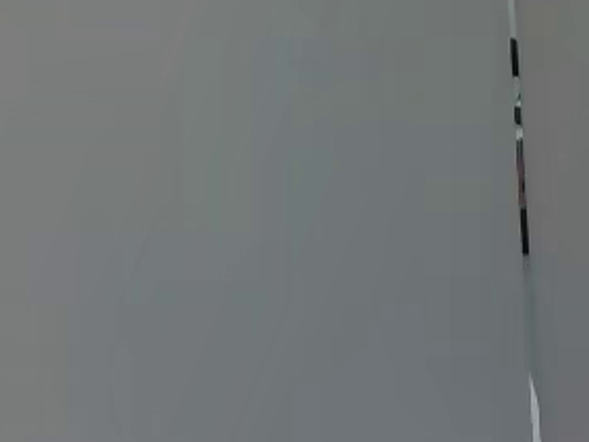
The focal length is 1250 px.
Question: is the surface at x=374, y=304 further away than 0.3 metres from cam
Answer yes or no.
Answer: Yes.

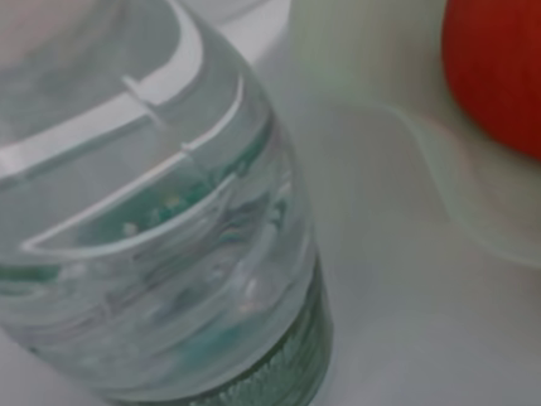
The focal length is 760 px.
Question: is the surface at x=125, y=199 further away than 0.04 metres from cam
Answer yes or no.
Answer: Yes.

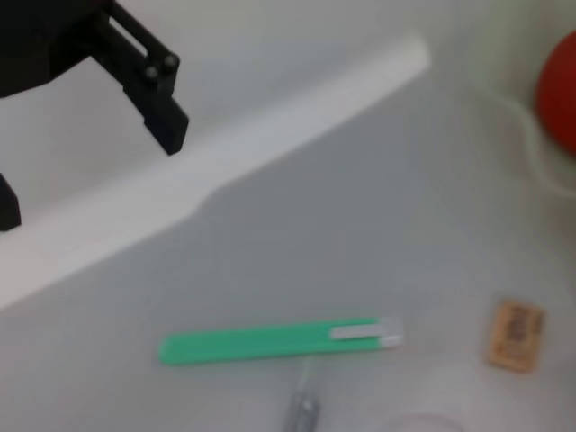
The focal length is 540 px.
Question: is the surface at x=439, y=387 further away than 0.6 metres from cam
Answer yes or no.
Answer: No.

